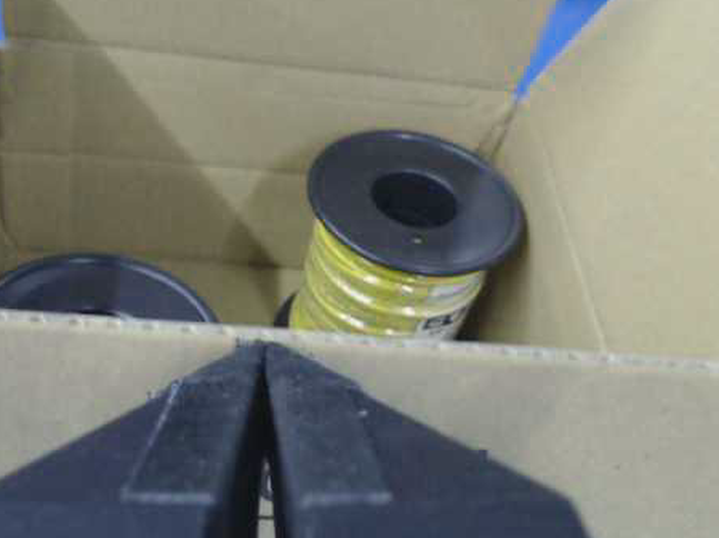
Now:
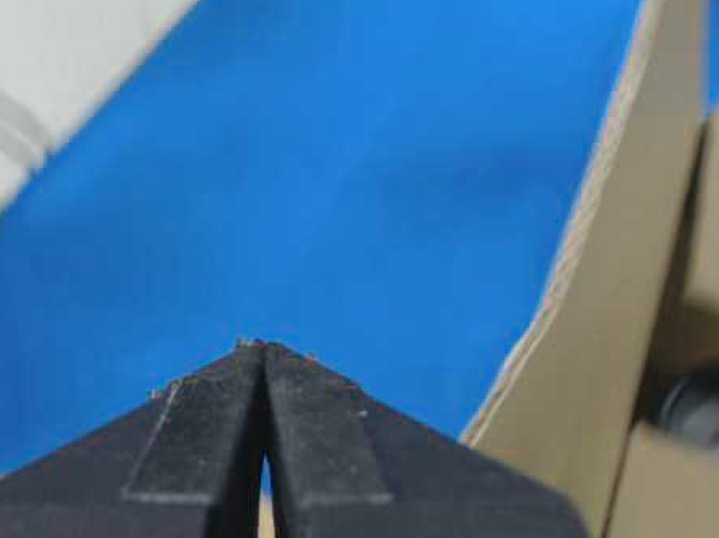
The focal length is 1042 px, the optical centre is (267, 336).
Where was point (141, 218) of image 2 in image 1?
out of view
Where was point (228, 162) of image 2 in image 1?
out of view
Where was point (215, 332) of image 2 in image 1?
out of view
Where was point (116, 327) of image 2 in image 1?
out of view
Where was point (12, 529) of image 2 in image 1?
on the gripper
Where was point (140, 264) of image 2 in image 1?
out of view
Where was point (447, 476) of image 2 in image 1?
on the gripper
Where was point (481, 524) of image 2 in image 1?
on the gripper
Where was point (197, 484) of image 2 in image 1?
on the gripper
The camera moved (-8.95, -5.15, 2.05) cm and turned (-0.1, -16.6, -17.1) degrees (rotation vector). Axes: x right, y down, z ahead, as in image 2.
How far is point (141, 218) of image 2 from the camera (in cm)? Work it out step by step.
In image 1: out of view, so can't triangulate
Depth ~ 46.8 cm
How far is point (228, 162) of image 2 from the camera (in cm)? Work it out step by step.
In image 1: out of view, so can't triangulate
Depth ~ 49.8 cm
